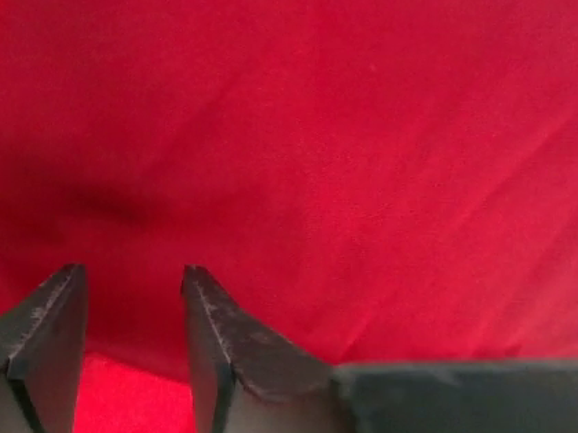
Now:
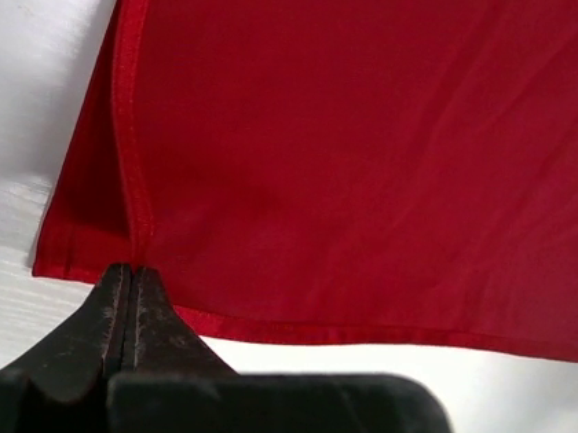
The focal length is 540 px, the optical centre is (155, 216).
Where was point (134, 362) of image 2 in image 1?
on the gripper
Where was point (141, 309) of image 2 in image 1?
on the gripper
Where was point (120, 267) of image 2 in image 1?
on the gripper
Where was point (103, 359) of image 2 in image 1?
on the gripper
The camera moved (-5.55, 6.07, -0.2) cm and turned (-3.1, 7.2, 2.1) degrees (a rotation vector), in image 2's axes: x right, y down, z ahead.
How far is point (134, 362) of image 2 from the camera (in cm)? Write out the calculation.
Same point in image 1: it moves with the camera, so can't triangulate
Depth ≈ 8.3 cm
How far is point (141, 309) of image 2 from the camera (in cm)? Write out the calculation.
Same point in image 1: it moves with the camera, so can't triangulate
Depth ≈ 10.6 cm
